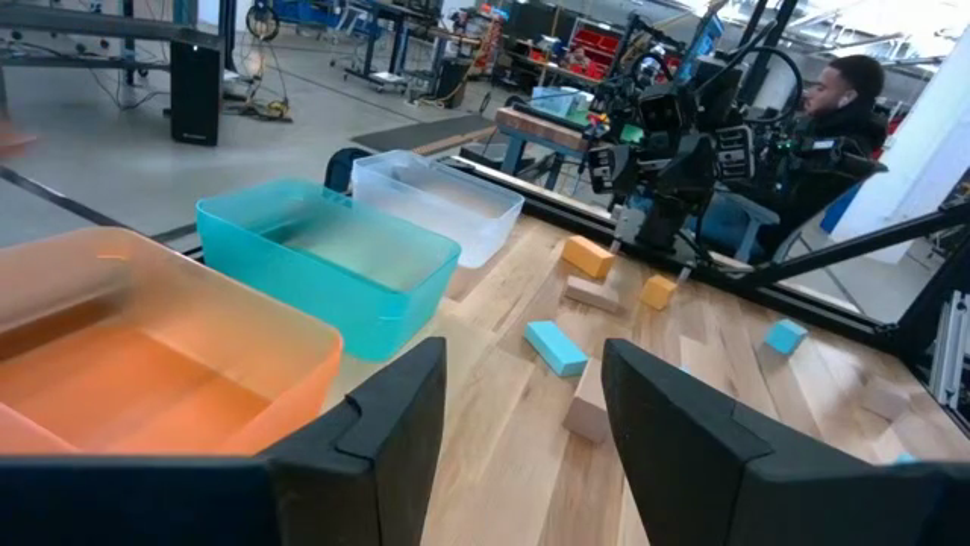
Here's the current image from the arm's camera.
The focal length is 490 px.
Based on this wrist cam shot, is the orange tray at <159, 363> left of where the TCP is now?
yes
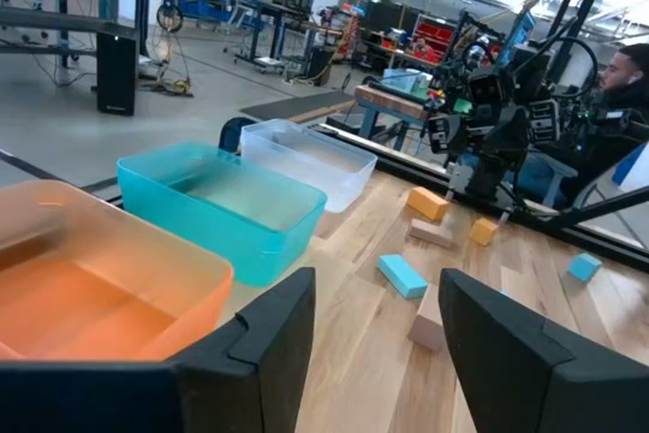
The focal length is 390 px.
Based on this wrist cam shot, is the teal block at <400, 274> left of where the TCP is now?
no
